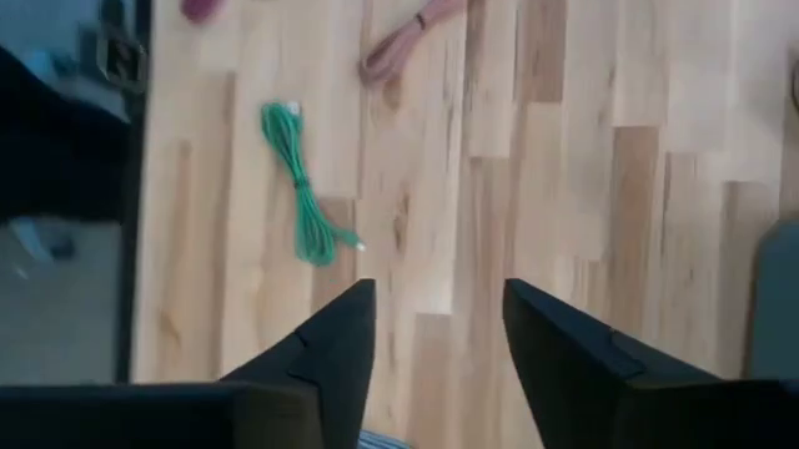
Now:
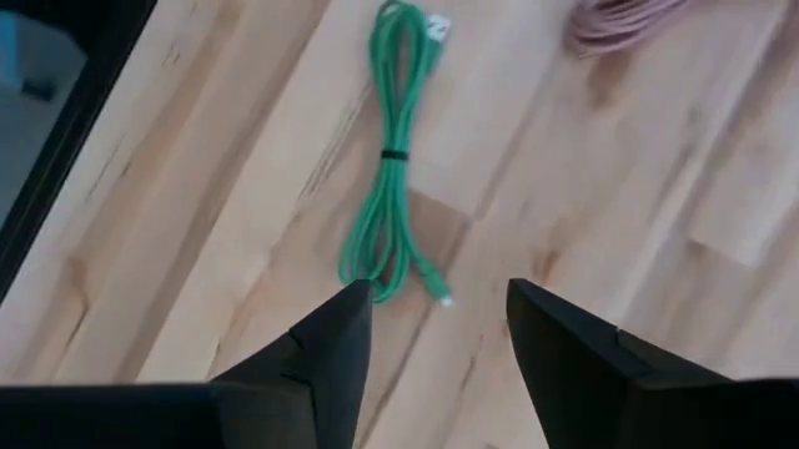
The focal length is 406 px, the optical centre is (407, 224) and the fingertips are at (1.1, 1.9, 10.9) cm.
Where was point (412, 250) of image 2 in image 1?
[331, 229]
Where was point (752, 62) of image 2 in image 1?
[463, 50]
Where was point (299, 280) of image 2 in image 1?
[281, 271]
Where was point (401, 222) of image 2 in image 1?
[319, 218]
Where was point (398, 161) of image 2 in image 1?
[304, 187]
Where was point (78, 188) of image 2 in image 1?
[147, 274]
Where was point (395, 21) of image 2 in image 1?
[271, 119]
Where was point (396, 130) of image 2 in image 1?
[295, 171]
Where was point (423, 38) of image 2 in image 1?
[289, 121]
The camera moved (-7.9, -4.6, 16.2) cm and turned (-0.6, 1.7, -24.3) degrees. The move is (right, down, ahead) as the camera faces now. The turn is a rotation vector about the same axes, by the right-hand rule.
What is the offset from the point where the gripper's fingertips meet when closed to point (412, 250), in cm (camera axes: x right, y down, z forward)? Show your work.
Same point in image 1: (331, 229)
Lens distortion: small
Without the rotation = (331, 229) rotated by (0.6, -1.7, 24.3) degrees = (324, 190)
Disparity in x = 324 - 412 = -88 px
Pixels from centre = 324 - 407 = -83 px
Depth = (focal length * move right - pixels from centre * move ahead) / disparity = (406 * (-7.9) - (-83) * 16.2) / (-88) = (-3207.4 - (-1344.6)) / (-88) = -1862.8 / (-88) = 21.2 cm
Right of the camera = (x - centre x) * depth / focal length = (412 - 407) * 21.2 / 406 = 0.3 cm
Down from the camera = (y - centre y) * depth / focal length = (250 - 224) * 21.2 / 406 = 1.4 cm
Offset = (right, down, depth) - fingertips = (0.3, 1.4, 21.2) - (1.1, 1.9, 10.9) = (-0.8, -0.5, 10.3) cm
Between the fingers? no
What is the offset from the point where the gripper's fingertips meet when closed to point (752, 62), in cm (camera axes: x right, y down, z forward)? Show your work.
Same point in image 1: (463, 50)
Lens distortion: small
Without the rotation = (463, 50) rotated by (0.6, -1.7, 24.3) degrees = (519, 82)
Disparity in x = 519 - 752 = -233 px
Pixels from centre = 519 - 407 = 112 px
Depth = (focal length * move right - pixels from centre * move ahead) / disparity = (406 * (-7.9) - 112 * 16.2) / (-233) = (-3207.4 - 1814.4) / (-233) = -5021.8 / (-233) = 21.6 cm
Right of the camera: about 18.6 cm
Down from the camera: about -8.7 cm
Offset = (right, down, depth) - fingertips = (18.6, -8.7, 21.6) - (1.1, 1.9, 10.9) = (17.5, -10.6, 10.7) cm
Between the fingers? no
